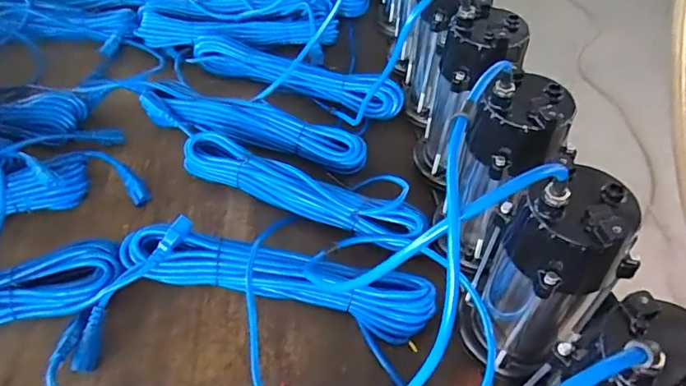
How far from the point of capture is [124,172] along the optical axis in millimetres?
682

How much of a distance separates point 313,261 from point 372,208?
0.105 metres

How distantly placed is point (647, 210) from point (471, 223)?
172.0 cm

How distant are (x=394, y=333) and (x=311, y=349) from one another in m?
0.092

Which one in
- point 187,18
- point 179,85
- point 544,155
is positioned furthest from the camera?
point 187,18

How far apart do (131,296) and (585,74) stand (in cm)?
237.3

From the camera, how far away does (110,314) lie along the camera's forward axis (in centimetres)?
57.4

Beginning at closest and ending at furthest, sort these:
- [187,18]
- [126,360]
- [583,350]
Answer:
[583,350]
[126,360]
[187,18]

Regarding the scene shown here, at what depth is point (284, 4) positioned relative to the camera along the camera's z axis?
3.104 ft

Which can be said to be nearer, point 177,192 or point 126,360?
point 126,360

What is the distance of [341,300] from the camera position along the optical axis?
55.5 centimetres

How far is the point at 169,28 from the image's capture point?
90.0cm

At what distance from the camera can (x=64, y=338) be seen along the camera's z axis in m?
0.508

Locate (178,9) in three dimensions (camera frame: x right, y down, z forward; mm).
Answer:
(-304, -339, 930)

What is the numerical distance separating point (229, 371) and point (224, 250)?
134 mm

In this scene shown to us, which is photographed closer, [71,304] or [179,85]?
[71,304]

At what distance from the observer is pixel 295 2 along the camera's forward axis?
943 millimetres

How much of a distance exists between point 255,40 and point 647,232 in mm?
1637

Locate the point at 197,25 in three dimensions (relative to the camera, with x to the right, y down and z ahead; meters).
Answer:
(-0.258, -0.298, 0.898)

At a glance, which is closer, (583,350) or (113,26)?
(583,350)

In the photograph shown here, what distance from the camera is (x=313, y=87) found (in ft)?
2.664

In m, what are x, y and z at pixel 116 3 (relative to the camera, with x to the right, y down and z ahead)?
(-0.434, -0.363, 0.967)

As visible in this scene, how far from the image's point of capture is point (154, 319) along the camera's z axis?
57.2 cm
